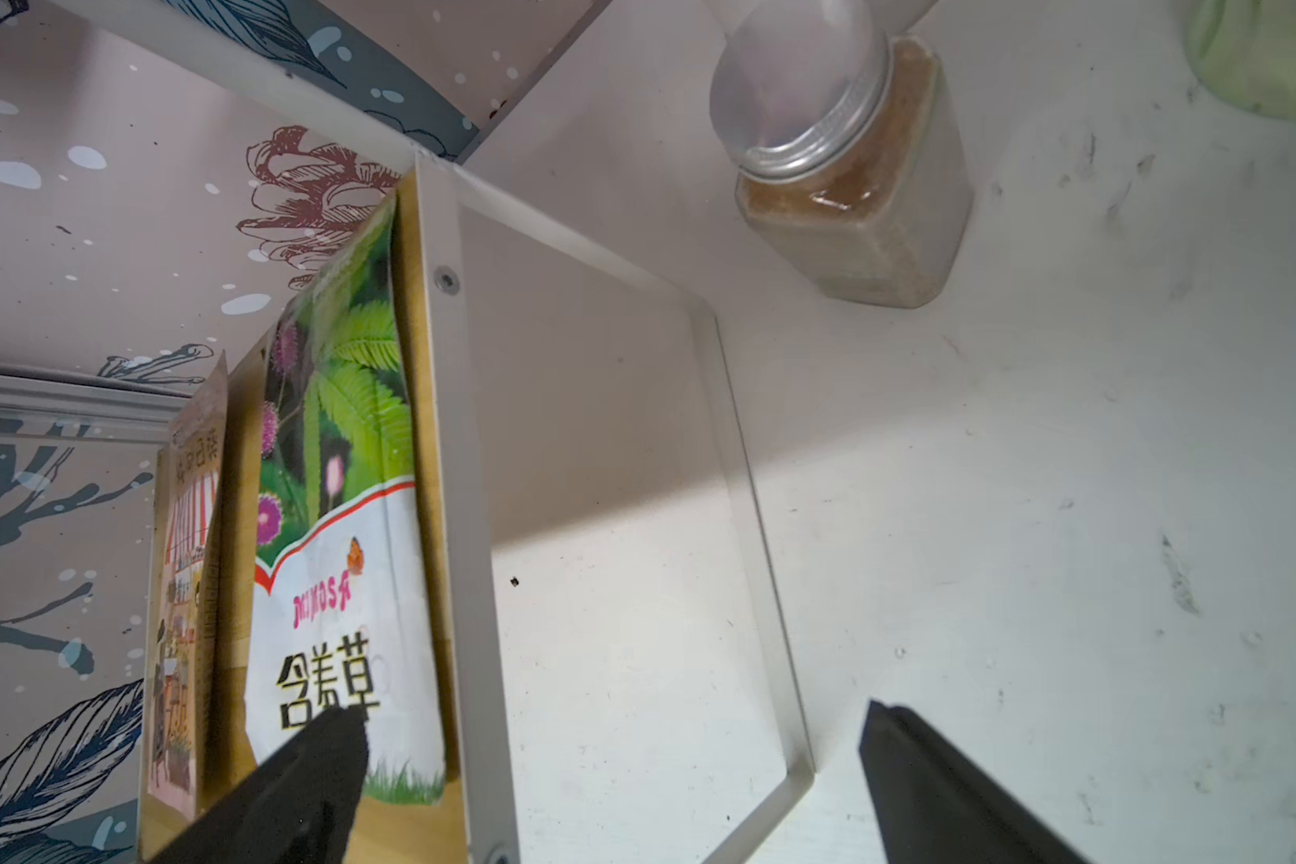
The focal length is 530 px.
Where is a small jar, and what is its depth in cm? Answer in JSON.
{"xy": [831, 112], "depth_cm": 12.5}
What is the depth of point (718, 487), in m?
0.259
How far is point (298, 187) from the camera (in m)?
0.496
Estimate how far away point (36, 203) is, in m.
0.463
